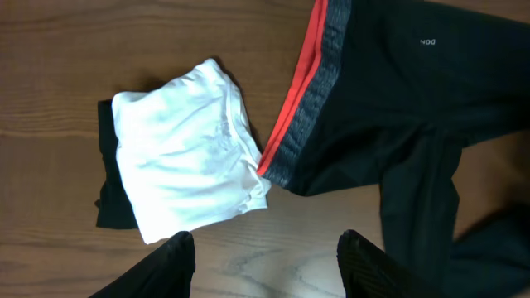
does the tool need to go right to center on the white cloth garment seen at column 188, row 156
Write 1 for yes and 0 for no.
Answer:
0
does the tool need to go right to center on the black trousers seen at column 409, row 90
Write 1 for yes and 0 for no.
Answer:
1
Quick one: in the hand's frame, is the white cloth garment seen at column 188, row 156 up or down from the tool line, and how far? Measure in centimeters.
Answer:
down 10.2
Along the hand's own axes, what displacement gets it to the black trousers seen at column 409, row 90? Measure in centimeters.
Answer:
right 22.5, down 3.1 and forward 35.0
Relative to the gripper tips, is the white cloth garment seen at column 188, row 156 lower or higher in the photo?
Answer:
higher
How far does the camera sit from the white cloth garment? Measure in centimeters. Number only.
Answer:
37.7
